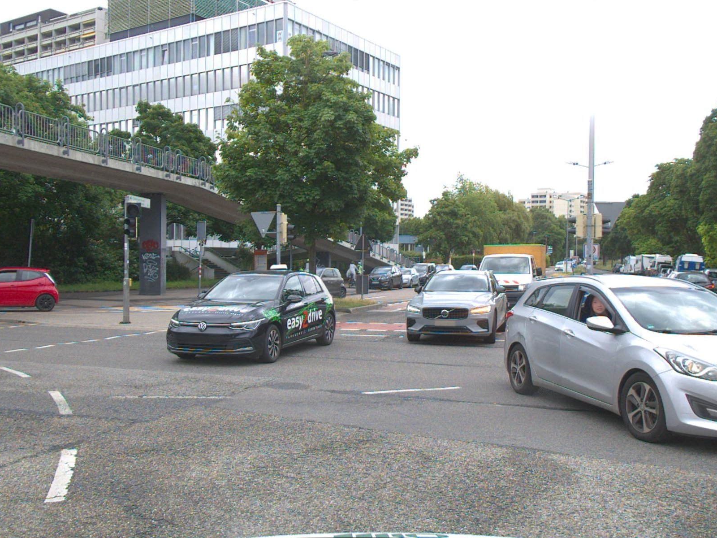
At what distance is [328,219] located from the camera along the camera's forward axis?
2544 cm

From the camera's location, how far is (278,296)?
12825 millimetres

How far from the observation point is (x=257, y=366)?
11.5 meters

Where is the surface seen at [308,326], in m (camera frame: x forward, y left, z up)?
(13.14, 0.92, -0.99)

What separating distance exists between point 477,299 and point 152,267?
23070 millimetres

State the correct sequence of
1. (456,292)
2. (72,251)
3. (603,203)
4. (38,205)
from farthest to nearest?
(72,251), (38,205), (603,203), (456,292)

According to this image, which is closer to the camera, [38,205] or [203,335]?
[203,335]

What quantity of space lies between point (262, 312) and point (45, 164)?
60.5 ft

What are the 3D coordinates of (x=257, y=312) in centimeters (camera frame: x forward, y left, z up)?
(1169, 163, -67)

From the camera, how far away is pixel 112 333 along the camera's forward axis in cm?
1703

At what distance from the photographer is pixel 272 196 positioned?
24.5 meters

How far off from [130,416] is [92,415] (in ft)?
1.44

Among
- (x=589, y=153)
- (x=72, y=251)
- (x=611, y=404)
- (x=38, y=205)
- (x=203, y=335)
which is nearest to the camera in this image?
(x=611, y=404)

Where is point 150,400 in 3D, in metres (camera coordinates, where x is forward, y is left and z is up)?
(8.32, 2.39, -1.44)

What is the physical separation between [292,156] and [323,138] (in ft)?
7.75

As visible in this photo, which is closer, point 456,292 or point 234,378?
point 234,378

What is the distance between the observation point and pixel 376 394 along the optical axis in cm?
904

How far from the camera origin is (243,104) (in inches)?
962

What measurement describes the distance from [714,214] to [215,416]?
117 feet

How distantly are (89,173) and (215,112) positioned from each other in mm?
50957

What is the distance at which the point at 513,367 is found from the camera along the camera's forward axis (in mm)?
9471

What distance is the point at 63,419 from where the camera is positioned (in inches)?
288

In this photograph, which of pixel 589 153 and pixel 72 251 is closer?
pixel 589 153
